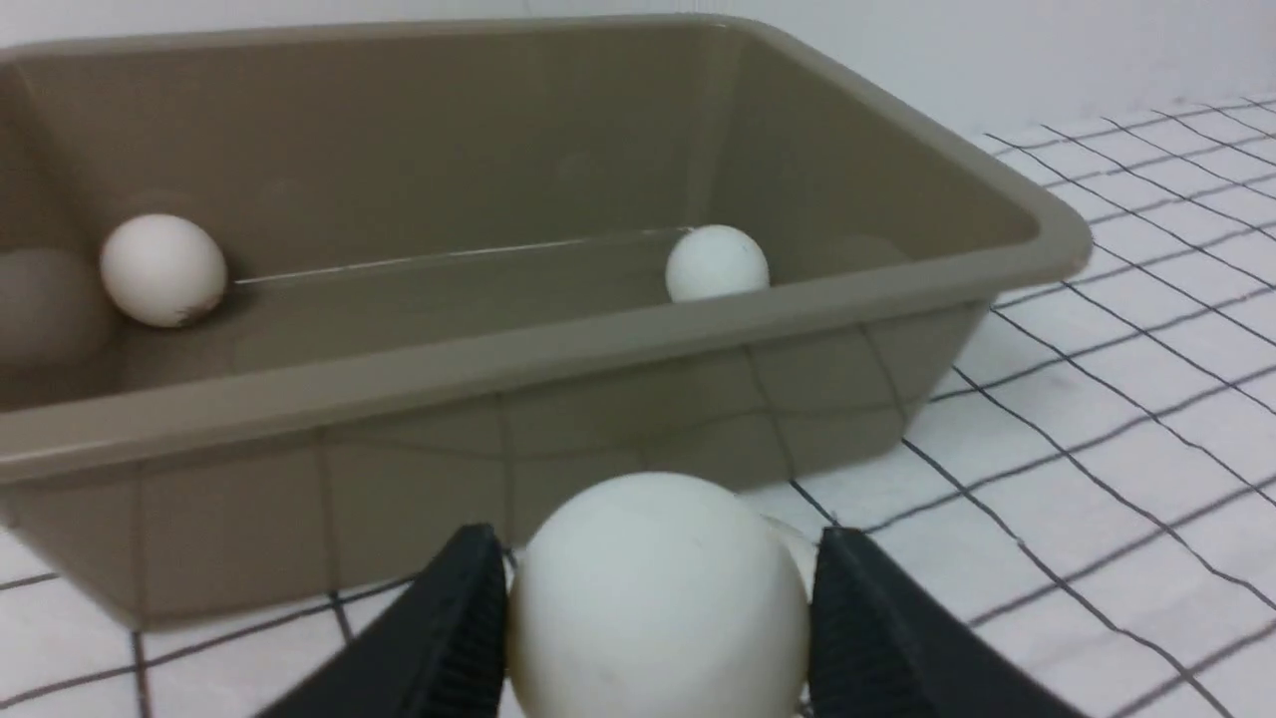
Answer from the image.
Prompt: Measuring x from the photo's centre, increasing to the right, is the white ball @ 161,255's horizontal error negative or positive?
A. positive B. negative
Response: B

Prompt: Suppose a robot must pull the box @ 445,178, not push it, so it lines up with the image centre. Which side of the box @ 445,178 should the gripper hold, left or right?
A. left B. right
Response: B

